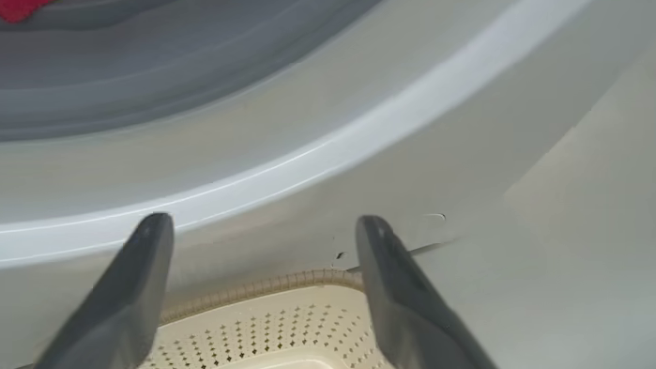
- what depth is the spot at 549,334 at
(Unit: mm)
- 501 millimeters
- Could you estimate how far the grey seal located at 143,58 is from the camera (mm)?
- 181 millimeters
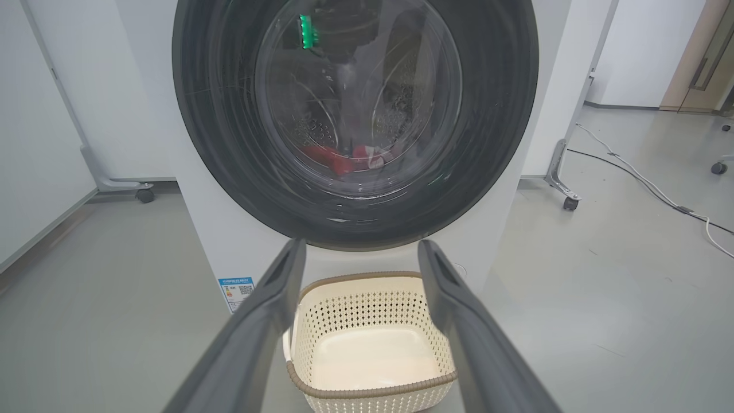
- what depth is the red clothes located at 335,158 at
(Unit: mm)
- 519 millimeters
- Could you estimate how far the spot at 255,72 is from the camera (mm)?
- 370 millimeters
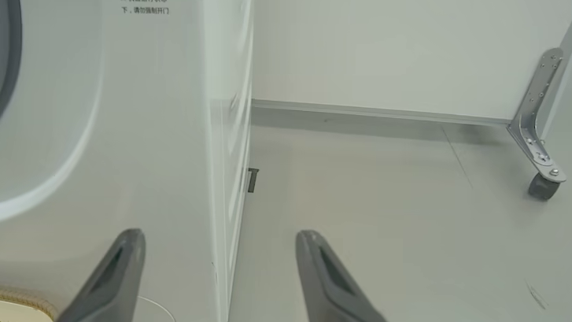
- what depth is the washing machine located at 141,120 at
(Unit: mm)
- 257 millimeters
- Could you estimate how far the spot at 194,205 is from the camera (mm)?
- 304 millimeters
